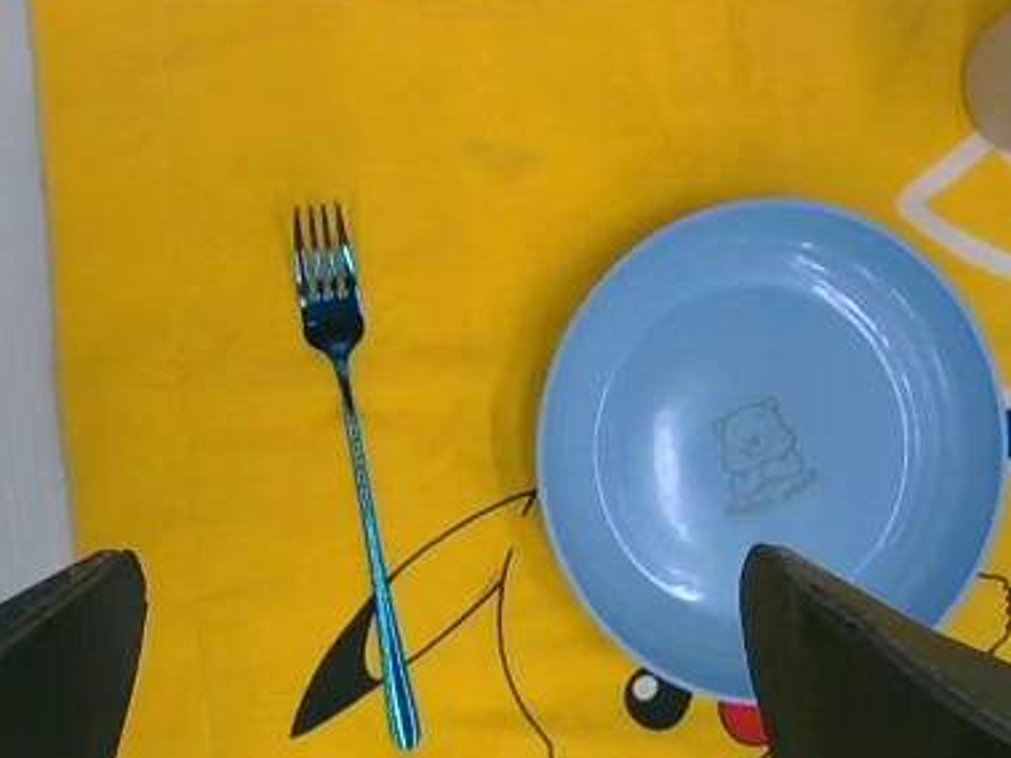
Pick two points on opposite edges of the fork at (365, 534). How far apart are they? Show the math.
Real size ≈ 21.4 cm
Opposite edges: (315, 206), (397, 744)
Size in the image = √((397 − 315)² + (744 − 206)²) = 544 px
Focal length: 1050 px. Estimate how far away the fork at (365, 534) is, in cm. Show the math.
Distance from the camera = focal length × real size ÷ size in the image = 1050 × 21.4 ÷ 544 = 41.3 cm
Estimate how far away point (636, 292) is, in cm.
40.8
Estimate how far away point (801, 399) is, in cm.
43.3
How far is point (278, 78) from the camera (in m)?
0.40
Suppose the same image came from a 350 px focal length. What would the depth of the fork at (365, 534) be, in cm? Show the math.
Distance from the camera = focal length × real size ÷ size in the image = 350 × 21.4 ÷ 544 = 13.8 cm
